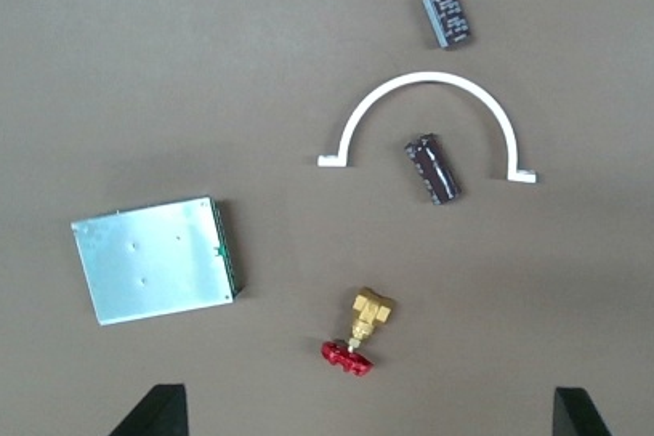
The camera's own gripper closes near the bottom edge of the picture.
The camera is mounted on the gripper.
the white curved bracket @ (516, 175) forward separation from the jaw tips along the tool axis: 15.9 in.
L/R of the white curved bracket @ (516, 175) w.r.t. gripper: Right.
